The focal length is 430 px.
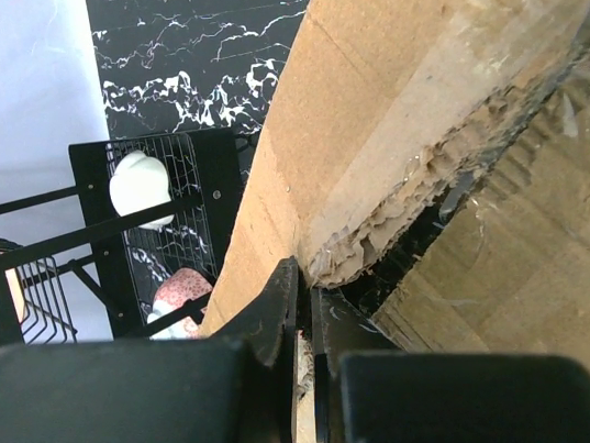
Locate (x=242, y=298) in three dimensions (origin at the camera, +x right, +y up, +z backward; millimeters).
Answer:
(-23, -34, -192)

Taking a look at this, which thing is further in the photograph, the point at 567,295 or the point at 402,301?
the point at 402,301

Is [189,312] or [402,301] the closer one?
[402,301]

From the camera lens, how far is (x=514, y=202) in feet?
0.272

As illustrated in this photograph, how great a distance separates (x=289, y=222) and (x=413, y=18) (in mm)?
73

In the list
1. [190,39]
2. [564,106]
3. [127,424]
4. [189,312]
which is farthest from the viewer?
[190,39]

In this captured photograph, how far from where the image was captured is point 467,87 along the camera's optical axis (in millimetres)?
80

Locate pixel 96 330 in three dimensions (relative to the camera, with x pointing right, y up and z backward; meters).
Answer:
(-0.309, -0.169, -0.681)

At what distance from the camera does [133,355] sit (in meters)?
0.035

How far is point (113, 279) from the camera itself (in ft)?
2.061

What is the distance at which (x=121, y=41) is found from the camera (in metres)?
0.545

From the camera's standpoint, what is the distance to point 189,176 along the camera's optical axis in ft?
1.722

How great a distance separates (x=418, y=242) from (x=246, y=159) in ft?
1.168

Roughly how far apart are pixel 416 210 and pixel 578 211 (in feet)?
0.100

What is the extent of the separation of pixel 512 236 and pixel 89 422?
0.080 meters

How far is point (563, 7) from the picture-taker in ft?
0.218

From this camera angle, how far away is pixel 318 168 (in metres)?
0.125

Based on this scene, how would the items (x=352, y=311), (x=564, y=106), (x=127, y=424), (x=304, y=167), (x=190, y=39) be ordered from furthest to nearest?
1. (x=190, y=39)
2. (x=304, y=167)
3. (x=352, y=311)
4. (x=564, y=106)
5. (x=127, y=424)

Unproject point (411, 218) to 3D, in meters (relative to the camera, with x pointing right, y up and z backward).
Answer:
(0.026, 0.001, -0.094)

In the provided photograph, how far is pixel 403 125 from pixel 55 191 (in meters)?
0.573

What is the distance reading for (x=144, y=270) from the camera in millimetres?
671
